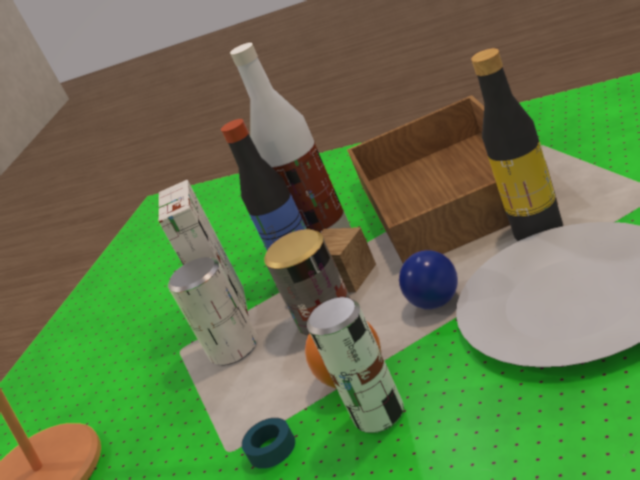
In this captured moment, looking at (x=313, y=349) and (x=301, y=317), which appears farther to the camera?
(x=301, y=317)

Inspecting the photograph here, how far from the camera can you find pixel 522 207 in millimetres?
964

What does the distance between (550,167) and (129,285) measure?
66.2cm

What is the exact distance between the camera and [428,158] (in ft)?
4.208

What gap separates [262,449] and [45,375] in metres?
0.474

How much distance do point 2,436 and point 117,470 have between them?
0.241 m

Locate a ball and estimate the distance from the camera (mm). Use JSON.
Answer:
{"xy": [428, 280], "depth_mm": 914}

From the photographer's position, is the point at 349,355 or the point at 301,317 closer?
the point at 349,355

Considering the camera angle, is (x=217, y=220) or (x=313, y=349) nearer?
(x=313, y=349)

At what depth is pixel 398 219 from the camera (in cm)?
115.7

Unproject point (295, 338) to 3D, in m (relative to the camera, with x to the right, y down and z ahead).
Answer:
(-0.030, 0.119, 1.012)

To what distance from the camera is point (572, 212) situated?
101.2cm

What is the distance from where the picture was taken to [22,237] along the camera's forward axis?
373.2 cm

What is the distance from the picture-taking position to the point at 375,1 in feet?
15.883

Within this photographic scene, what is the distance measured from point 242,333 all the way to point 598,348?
420 mm

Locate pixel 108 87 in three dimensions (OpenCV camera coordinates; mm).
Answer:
(-1421, -1025, 5618)

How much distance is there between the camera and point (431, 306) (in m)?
0.930

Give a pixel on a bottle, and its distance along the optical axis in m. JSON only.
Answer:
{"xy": [515, 153], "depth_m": 0.929}

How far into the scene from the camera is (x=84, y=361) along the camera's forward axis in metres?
1.166
